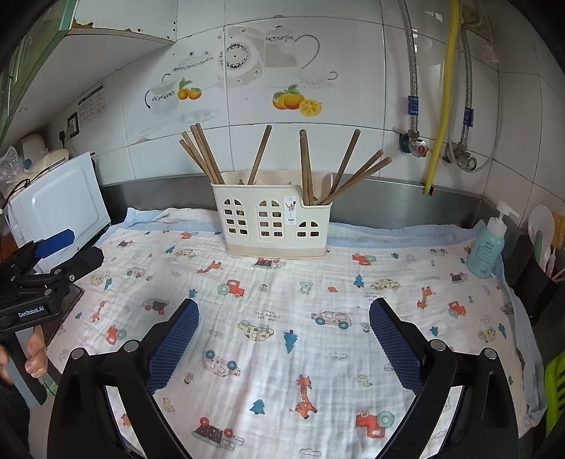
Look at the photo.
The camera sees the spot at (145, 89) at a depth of 39.1 cm.
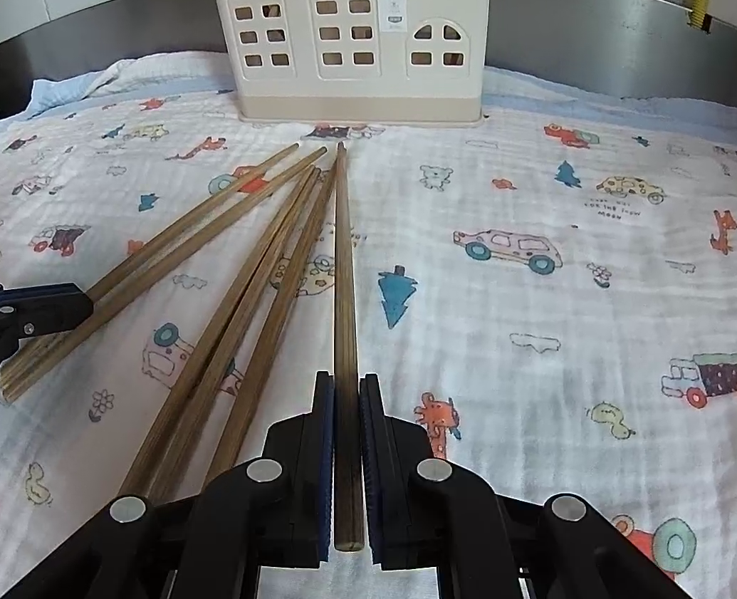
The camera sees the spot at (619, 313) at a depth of 18.2 cm.
